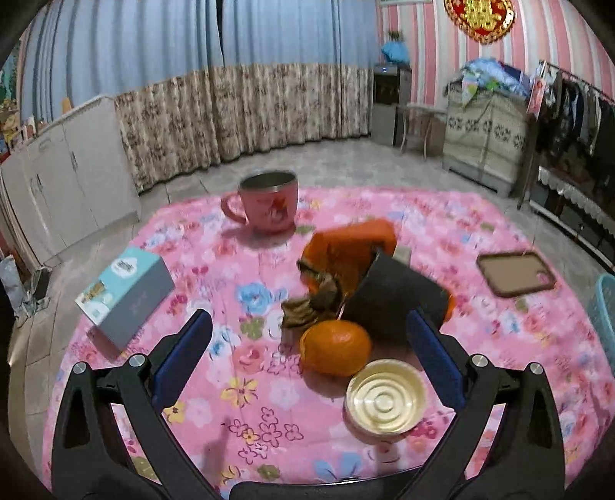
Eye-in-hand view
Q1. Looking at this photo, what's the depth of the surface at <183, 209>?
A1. 397 mm

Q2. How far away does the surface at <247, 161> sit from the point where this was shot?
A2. 2125 mm

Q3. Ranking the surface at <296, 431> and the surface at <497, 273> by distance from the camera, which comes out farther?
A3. the surface at <497, 273>

